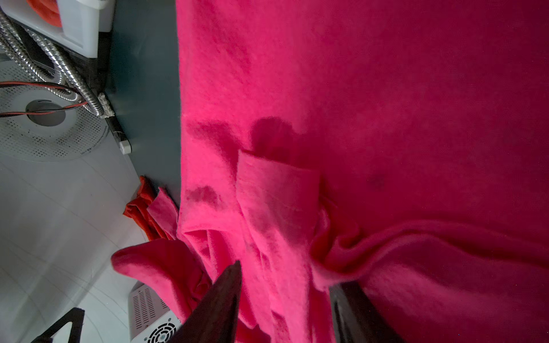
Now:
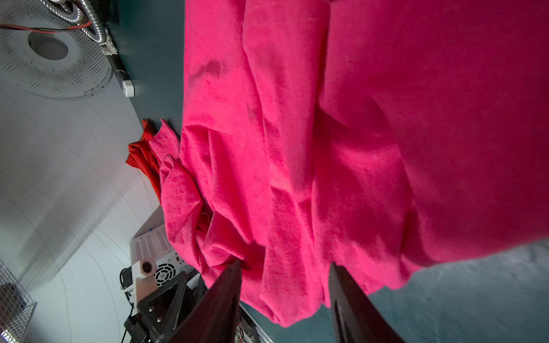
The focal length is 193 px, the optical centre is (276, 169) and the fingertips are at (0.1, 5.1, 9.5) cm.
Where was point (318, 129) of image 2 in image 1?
[315, 301]
